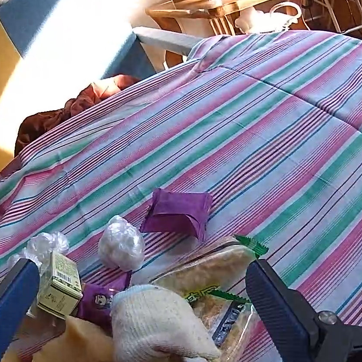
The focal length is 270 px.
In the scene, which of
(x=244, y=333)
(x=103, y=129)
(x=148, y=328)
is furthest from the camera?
(x=103, y=129)

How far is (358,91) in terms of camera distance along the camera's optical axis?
311 mm

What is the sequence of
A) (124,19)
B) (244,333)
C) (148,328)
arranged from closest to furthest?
(148,328), (244,333), (124,19)

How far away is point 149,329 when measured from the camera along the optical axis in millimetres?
131

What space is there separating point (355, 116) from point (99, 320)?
0.365 meters

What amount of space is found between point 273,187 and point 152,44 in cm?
70.6

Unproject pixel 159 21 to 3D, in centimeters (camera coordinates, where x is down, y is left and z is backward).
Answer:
(-72.0, 7.4, -105.0)

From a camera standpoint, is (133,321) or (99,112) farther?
(99,112)

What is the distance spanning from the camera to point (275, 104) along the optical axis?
1.134 ft

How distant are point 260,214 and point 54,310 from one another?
0.206 metres

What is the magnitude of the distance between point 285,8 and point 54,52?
85.1 centimetres

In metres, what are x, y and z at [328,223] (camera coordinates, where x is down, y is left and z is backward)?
(0.037, -0.135, -0.215)

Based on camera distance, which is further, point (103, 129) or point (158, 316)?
point (103, 129)

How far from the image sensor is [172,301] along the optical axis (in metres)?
0.153

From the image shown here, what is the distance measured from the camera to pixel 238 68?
0.441 metres

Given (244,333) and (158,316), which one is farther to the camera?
(244,333)

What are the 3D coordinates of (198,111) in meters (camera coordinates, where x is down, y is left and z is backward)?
(-0.102, -0.028, -0.387)

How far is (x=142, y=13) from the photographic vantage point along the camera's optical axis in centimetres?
104.1

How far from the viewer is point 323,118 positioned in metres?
0.301

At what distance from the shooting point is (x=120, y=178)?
34.0 centimetres

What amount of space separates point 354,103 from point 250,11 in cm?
70.6

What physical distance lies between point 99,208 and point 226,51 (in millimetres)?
433

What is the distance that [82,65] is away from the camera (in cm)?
80.6
